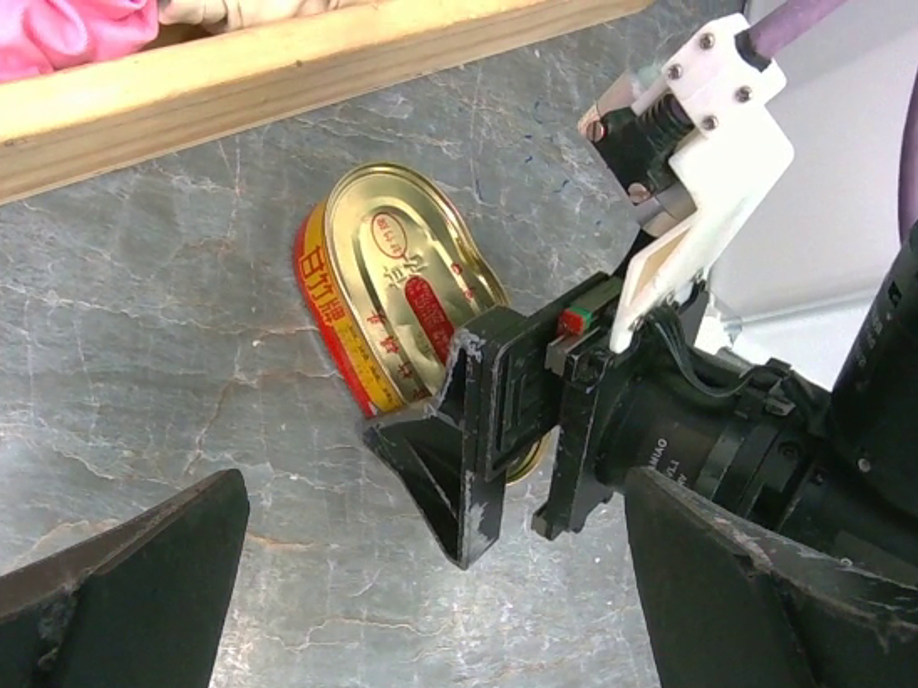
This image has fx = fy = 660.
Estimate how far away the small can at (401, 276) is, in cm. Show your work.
True span ≈ 7.6 cm
Endpoints: (319, 326), (470, 236)
Apparent span = sqrt((470 - 319)^2 + (326 - 236)^2) = 176 px
Distance = focal length * true span / apparent span = 660 * 7.6 / 176 = 28.5 cm
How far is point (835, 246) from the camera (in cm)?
36.3
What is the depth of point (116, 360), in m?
0.25
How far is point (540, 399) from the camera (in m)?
0.20
